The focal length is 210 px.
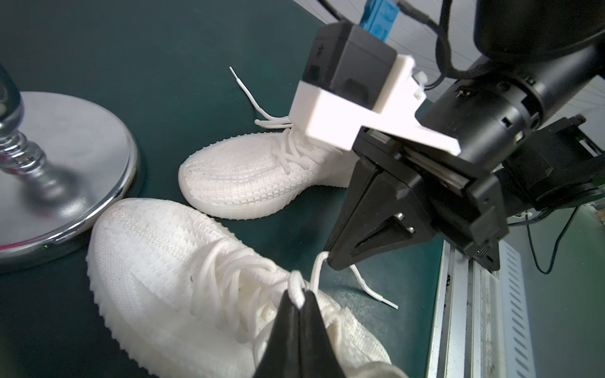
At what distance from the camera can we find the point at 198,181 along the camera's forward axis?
186 mm

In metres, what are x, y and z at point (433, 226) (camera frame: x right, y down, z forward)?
(0.087, 0.026, 0.137)

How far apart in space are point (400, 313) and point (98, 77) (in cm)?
41.4

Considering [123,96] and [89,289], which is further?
[123,96]

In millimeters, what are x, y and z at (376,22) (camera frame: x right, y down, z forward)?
(33, -65, 91)

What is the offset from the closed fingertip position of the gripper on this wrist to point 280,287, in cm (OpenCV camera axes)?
(-1.2, 0.9, 3.3)

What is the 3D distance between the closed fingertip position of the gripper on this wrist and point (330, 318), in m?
0.04

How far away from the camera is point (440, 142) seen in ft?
0.36

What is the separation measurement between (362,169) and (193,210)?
133mm

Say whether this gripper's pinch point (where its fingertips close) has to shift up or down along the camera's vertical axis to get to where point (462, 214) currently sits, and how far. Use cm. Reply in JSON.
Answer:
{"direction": "up", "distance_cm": 3.4}

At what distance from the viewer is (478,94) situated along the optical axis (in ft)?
0.45

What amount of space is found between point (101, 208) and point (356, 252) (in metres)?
0.20

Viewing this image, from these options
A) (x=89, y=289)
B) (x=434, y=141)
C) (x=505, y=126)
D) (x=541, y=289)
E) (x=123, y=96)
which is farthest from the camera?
(x=541, y=289)

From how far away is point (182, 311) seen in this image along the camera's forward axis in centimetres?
13.2

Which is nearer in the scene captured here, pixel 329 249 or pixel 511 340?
pixel 329 249

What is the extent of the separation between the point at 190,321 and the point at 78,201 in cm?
12.2

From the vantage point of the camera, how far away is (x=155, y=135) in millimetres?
228

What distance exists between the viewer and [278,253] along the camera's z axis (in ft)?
0.69

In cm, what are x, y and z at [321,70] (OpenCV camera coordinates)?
(0.9, -4.4, 8.8)

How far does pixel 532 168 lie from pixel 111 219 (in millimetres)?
446

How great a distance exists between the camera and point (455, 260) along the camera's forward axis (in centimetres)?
28.6

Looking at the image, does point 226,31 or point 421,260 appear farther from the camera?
point 226,31

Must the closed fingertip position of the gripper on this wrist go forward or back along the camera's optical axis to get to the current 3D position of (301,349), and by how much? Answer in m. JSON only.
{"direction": "back", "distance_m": 0.030}

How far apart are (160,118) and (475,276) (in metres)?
0.44

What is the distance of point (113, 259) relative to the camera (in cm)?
14.1

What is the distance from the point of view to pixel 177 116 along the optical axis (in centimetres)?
25.0

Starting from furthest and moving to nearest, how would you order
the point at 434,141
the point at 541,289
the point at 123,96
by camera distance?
the point at 541,289
the point at 123,96
the point at 434,141
